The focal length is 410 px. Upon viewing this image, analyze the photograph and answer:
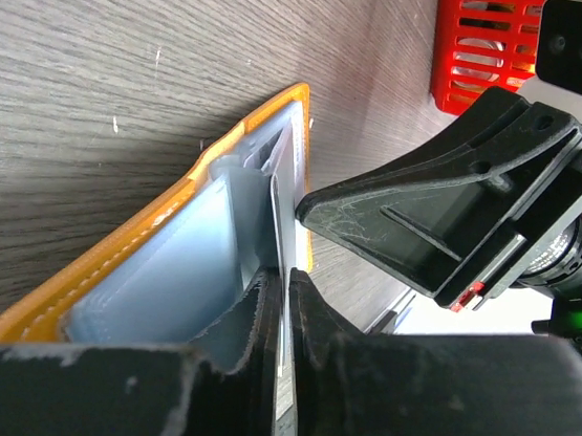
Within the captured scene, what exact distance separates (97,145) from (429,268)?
0.525ft

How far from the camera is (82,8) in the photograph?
0.091 meters

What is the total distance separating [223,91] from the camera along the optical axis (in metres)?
0.140

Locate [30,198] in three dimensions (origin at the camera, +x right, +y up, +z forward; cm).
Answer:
(-5.8, 0.4, 9.1)

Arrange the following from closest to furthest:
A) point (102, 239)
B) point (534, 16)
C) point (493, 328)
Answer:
point (102, 239) → point (534, 16) → point (493, 328)

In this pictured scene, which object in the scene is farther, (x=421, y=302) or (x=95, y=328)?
(x=421, y=302)

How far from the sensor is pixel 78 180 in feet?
0.330

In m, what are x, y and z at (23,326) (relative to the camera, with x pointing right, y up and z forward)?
(-0.058, -0.024, 0.088)

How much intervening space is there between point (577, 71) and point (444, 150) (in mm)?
75

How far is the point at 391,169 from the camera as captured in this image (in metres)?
0.189

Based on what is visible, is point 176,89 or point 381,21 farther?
point 381,21

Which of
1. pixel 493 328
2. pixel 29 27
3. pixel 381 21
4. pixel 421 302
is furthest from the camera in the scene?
pixel 421 302

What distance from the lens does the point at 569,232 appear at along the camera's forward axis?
8.27 inches

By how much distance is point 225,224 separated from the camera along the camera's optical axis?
13.1cm

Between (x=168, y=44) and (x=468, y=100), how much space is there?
1.154 feet

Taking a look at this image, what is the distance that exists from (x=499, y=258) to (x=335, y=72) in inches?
4.76

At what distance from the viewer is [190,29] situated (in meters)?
0.120

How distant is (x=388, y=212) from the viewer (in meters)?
0.183

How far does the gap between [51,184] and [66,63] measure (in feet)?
0.090

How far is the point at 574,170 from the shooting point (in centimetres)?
17.8

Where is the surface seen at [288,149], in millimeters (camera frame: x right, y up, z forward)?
(-1, 26, 160)

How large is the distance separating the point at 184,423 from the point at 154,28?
10.5cm

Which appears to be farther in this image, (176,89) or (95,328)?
(176,89)
